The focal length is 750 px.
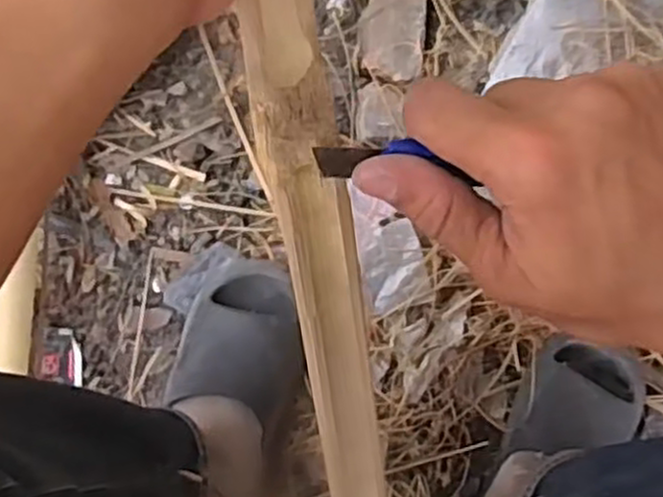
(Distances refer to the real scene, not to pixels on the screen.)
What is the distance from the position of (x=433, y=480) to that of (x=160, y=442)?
0.297 metres

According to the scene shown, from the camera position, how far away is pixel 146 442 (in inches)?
22.45

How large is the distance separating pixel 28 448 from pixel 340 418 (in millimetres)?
208

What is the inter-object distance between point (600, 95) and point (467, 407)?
579 mm

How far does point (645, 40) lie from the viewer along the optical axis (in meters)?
0.709

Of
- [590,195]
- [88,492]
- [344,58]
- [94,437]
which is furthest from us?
[344,58]

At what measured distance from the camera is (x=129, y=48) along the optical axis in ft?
0.656

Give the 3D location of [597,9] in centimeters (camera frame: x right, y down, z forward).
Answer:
(25.5, -22.7, 72.6)

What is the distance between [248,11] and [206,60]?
1.960 ft

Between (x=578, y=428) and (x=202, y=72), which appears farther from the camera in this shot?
(x=202, y=72)

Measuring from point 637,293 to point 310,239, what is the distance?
11.5 centimetres

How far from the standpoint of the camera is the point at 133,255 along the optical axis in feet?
2.530

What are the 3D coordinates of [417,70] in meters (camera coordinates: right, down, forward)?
(0.092, -0.186, 0.806)

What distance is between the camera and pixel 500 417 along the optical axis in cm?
77.4

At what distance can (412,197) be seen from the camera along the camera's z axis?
0.250m

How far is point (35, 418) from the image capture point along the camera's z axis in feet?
1.492

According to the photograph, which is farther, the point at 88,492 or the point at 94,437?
the point at 94,437

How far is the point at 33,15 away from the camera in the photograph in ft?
0.579

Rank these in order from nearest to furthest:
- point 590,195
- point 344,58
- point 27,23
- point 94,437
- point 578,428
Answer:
point 27,23
point 590,195
point 94,437
point 578,428
point 344,58

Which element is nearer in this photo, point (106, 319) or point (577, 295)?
point (577, 295)

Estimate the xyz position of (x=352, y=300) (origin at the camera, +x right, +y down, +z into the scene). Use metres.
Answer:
(0.009, 0.021, 0.296)

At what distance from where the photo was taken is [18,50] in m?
0.179

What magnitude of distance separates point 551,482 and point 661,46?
412 mm
